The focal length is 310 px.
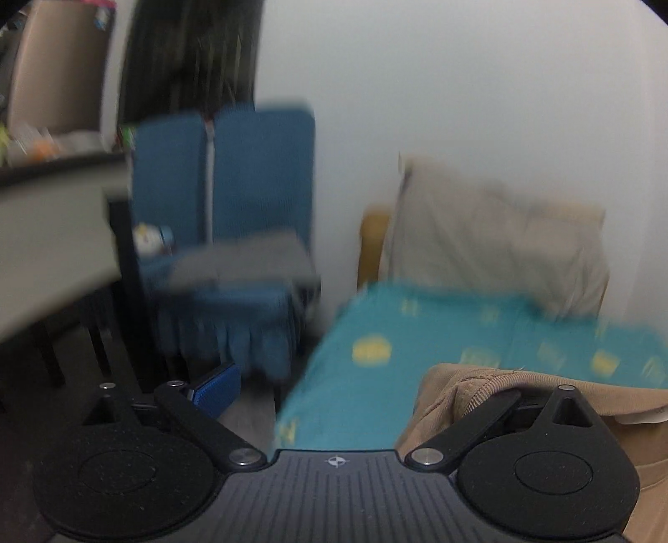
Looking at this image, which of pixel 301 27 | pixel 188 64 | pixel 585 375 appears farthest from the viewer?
pixel 188 64

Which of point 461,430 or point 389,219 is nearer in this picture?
point 461,430

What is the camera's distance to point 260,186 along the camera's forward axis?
93.5cm

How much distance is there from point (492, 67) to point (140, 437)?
3.523 ft

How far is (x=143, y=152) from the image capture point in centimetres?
93.0

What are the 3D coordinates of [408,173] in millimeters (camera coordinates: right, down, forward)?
(182, -304, 742)

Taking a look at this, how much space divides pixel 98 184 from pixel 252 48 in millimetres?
826

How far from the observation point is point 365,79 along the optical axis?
785 mm

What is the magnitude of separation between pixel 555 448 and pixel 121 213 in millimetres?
540

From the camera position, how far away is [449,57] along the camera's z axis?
2.296ft

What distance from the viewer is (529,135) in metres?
0.725

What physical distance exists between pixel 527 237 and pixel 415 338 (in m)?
0.411

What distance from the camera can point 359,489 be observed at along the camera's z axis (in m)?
0.051

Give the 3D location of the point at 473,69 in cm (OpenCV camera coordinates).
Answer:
(40.7, -66.6, 69.5)

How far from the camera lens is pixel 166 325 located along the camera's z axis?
0.714 meters

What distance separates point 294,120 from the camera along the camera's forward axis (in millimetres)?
868

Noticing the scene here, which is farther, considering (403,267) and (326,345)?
(403,267)

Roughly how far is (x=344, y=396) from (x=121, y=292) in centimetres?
38.5

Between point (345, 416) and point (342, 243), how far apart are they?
0.674 metres

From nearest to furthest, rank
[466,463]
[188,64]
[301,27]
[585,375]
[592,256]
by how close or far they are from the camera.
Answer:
[466,463] → [585,375] → [592,256] → [301,27] → [188,64]

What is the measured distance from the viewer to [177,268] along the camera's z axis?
0.720 meters

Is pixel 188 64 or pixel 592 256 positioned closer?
pixel 592 256

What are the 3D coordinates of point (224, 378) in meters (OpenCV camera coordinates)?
(-0.045, 0.034, 0.118)
